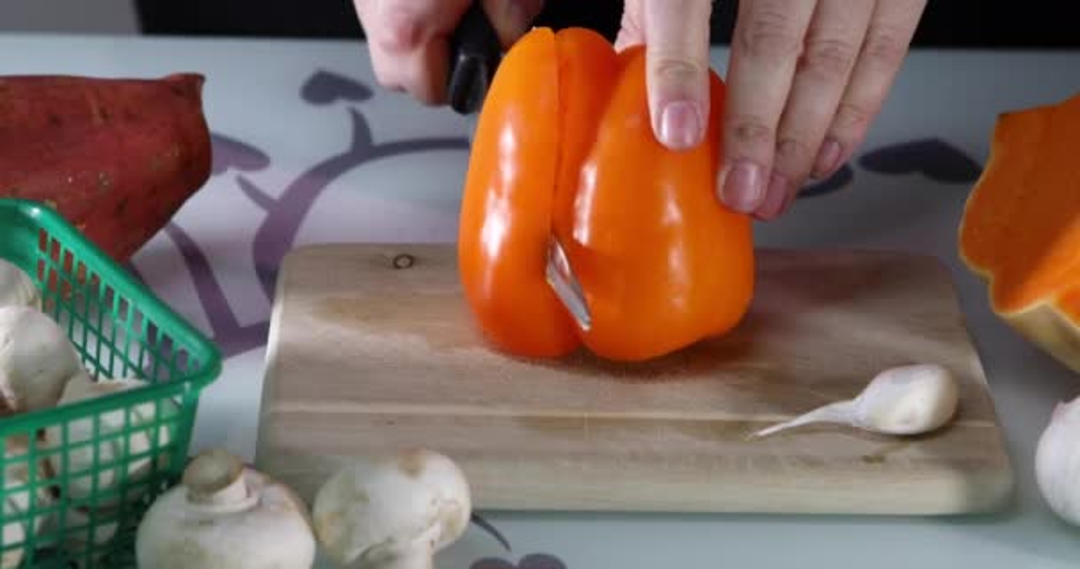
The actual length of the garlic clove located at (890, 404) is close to six centimetres.
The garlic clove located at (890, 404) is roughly two centimetres across.
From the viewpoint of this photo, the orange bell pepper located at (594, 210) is seventy-eight centimetres away.
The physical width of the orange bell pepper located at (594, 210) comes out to nine centimetres.
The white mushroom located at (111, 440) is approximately four centimetres in width.
